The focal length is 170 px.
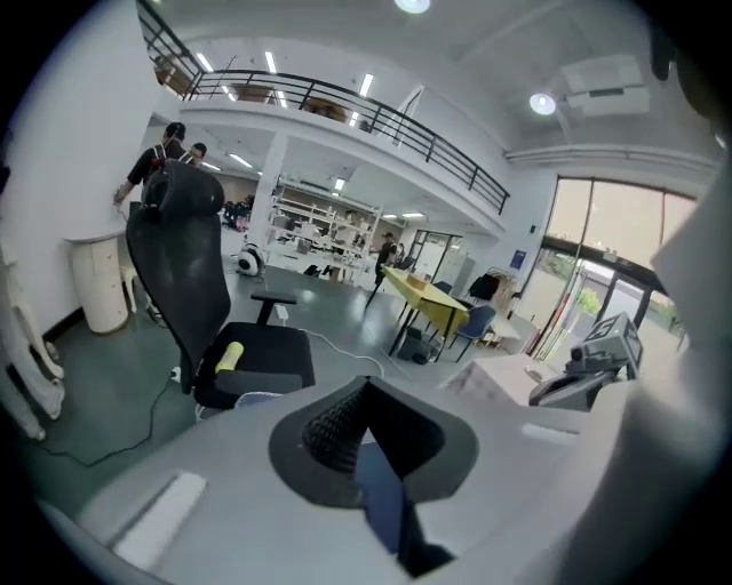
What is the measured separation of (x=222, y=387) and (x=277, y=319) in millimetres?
1489

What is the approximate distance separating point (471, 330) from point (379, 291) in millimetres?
2229

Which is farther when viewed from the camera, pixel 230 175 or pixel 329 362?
pixel 230 175

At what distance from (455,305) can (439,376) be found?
778 mm

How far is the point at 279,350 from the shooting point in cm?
78.2

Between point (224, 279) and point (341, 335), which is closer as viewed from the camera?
point (224, 279)

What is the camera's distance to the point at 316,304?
2.33 meters

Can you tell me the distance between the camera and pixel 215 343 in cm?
65.7

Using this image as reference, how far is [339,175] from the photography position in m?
4.18

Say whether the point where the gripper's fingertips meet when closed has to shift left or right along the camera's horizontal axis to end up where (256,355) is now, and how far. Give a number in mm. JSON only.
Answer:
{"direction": "left", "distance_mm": 504}

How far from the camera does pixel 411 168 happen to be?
2708mm

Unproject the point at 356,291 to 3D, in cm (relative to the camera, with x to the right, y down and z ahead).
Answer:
(-17.2, -0.3, 337.5)

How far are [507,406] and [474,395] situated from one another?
16.6 centimetres

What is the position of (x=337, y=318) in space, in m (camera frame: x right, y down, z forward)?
(-0.346, 0.335, 2.178)

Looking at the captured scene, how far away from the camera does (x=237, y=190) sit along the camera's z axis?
5.00 m

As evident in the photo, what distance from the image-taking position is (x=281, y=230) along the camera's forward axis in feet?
9.31

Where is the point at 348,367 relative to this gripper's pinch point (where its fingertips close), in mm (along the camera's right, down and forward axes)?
(-153, 604, 1319)

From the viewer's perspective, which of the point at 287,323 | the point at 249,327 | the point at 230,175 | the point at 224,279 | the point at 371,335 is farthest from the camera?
the point at 230,175

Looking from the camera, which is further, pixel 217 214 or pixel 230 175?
pixel 230 175

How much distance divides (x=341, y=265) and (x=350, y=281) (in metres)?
0.59

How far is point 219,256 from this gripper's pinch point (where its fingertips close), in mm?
852

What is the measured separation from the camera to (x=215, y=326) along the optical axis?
61.1 cm

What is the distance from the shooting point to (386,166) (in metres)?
2.63

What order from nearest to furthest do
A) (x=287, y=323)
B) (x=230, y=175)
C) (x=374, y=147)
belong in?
(x=287, y=323), (x=374, y=147), (x=230, y=175)

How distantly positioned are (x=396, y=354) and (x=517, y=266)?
12.380 feet

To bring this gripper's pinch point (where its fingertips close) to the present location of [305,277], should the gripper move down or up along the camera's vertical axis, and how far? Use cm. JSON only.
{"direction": "up", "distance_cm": 34.5}

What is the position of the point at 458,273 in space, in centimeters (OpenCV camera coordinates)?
(263.8, -52.5, 454.3)
